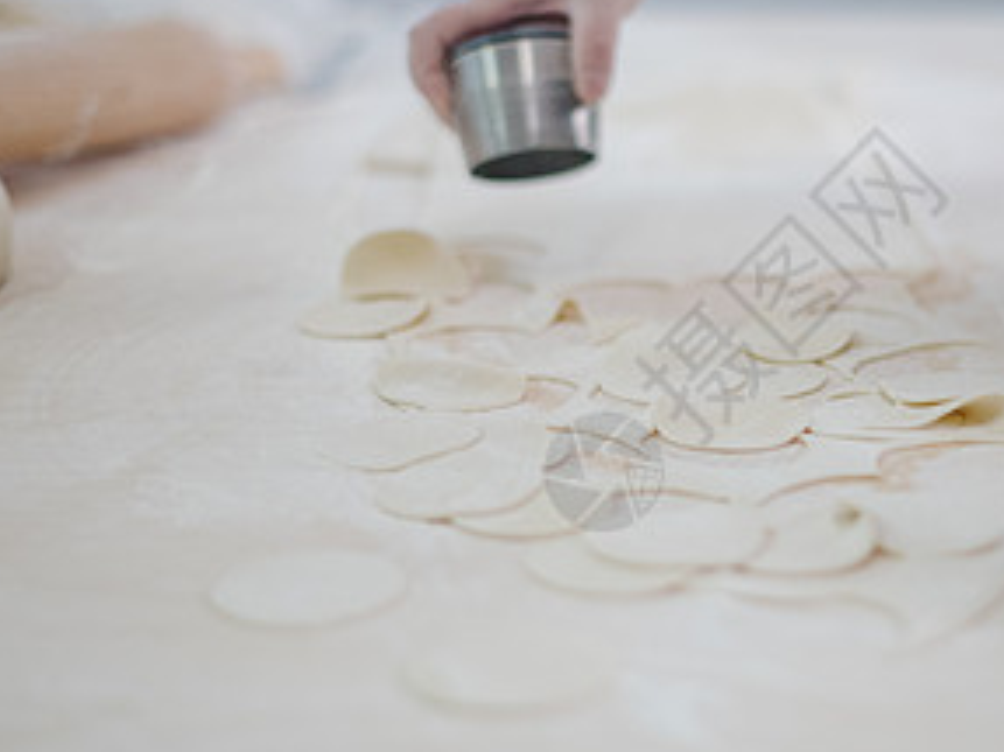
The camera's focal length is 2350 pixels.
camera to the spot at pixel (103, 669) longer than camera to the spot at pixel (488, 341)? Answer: no
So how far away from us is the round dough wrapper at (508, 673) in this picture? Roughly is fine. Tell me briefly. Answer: About 90 centimeters from the camera.
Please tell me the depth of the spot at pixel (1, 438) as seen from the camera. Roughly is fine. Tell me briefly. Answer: Around 108 centimeters.
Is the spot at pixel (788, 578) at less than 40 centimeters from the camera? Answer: no
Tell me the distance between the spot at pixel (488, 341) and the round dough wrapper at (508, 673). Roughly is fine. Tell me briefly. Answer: I'd say 35 centimeters.
